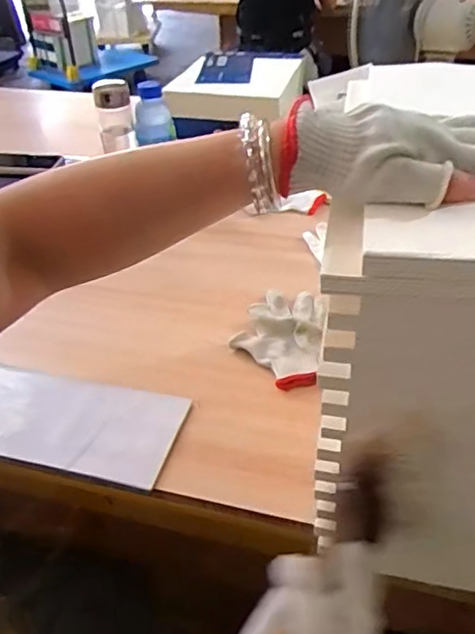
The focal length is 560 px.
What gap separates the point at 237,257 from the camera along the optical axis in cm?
90.8

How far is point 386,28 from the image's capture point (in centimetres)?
145.9

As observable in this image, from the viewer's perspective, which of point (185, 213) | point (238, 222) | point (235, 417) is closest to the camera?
point (185, 213)

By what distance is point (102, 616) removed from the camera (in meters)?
1.12

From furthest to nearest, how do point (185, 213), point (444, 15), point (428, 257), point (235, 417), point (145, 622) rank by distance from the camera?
point (444, 15), point (145, 622), point (235, 417), point (185, 213), point (428, 257)

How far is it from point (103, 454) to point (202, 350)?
0.20m

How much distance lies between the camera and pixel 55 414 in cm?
64.3

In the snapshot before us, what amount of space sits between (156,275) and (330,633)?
632 millimetres

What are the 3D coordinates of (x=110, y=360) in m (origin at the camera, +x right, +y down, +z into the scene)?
(-0.160, 0.055, 0.716)

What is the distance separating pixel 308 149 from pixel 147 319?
48.4 cm

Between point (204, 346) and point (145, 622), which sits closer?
point (204, 346)

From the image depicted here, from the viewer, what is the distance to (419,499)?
1.265ft

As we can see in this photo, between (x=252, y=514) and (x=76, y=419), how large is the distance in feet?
0.75

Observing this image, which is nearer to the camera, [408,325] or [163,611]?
[408,325]

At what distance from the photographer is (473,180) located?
13.31 inches

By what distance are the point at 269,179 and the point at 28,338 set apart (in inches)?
20.01

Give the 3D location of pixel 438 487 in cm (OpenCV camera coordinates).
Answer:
(13.9, 11.7, 38.5)

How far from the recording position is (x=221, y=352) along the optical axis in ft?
2.35

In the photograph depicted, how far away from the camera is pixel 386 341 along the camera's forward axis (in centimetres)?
33.5

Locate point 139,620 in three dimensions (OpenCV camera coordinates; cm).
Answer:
(-19.5, 60.7, 111.9)

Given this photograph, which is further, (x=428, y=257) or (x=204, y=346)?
(x=204, y=346)

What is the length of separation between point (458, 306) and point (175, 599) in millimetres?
1037

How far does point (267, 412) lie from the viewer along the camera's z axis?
63.3 cm
